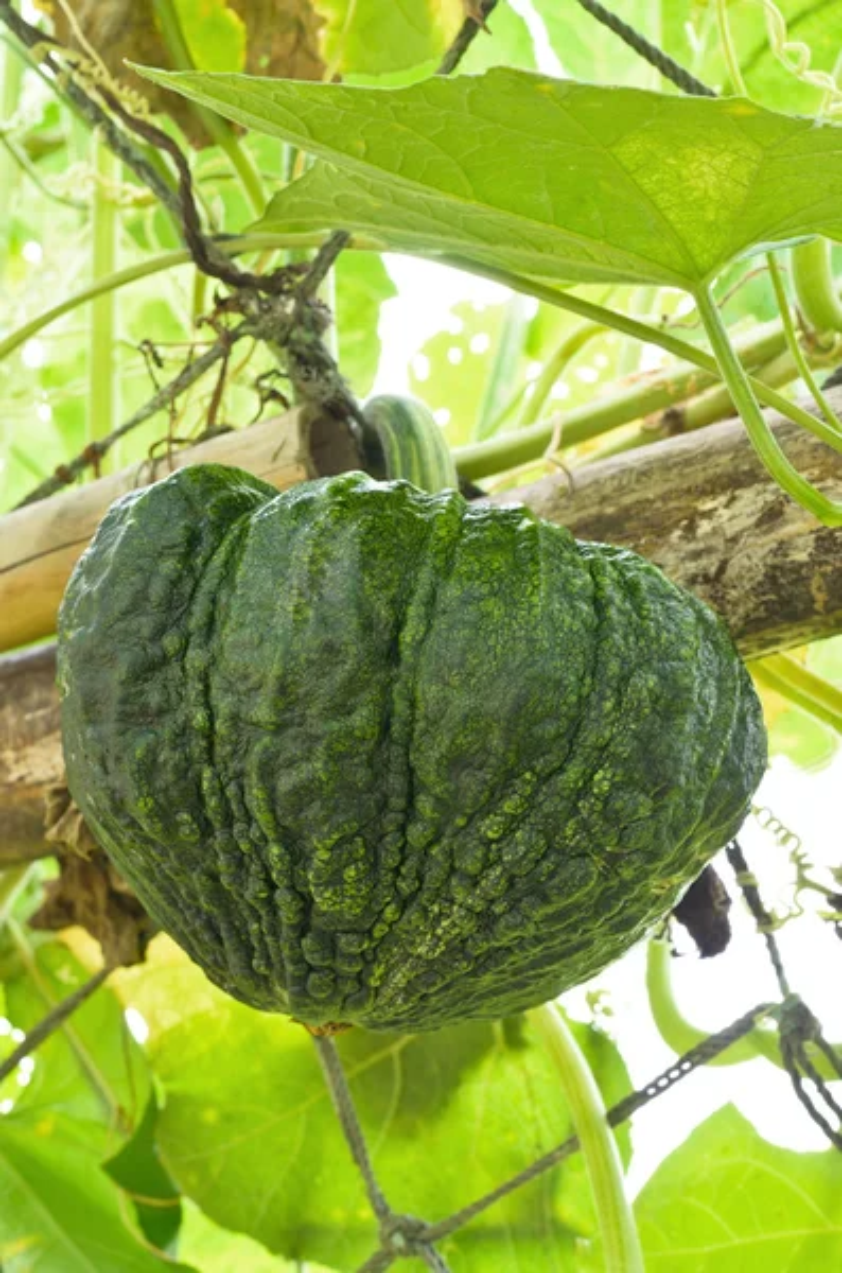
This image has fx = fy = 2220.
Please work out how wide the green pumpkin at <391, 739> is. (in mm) 200 millimetres.
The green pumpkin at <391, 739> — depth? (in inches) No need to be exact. 25 inches.
